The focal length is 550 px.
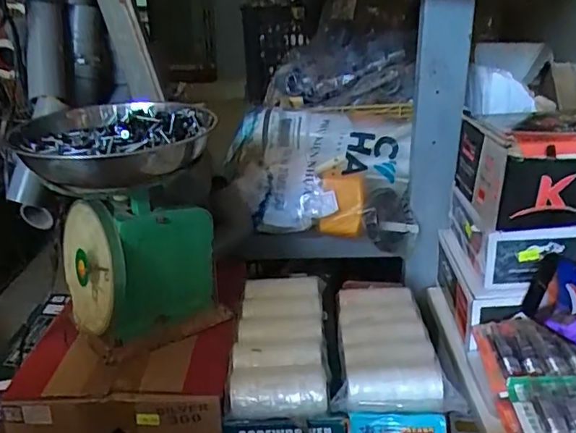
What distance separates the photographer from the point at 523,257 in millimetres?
602

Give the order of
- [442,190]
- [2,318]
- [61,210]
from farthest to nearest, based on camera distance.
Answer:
1. [2,318]
2. [442,190]
3. [61,210]

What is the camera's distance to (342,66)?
1.086 metres

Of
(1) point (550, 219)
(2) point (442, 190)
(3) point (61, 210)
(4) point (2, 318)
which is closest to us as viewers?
(1) point (550, 219)

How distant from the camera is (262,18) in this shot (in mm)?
1871

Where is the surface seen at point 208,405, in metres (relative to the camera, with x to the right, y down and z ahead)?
(-0.075, 0.177, 0.521)

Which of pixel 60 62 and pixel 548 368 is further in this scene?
pixel 60 62

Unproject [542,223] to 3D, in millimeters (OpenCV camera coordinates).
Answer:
(268, 7, 583)

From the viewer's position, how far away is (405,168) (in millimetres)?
769

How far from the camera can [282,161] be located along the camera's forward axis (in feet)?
2.606

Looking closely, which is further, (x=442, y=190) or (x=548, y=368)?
(x=442, y=190)

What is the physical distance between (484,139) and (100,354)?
1.560 feet

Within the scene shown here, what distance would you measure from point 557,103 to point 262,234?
0.434 metres

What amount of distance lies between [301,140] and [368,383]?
16.52 inches

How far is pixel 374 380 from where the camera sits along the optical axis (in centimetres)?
53.1

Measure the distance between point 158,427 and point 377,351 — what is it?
9.01 inches

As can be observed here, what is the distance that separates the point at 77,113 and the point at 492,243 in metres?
0.476

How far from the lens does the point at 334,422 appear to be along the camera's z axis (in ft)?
1.725

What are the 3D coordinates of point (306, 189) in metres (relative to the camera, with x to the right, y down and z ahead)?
(0.024, -0.037, 0.750)

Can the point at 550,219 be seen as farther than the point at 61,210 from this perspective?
No

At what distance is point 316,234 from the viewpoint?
0.788m

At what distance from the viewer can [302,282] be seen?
68.6 cm

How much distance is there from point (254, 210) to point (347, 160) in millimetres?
147
